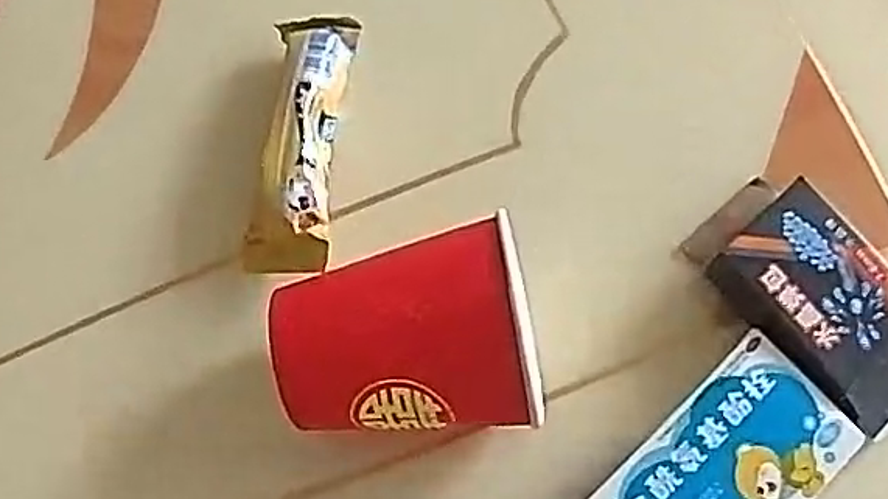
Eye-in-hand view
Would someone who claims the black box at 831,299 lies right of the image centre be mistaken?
no
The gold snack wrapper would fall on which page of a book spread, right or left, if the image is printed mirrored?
right
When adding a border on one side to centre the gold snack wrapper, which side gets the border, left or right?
left
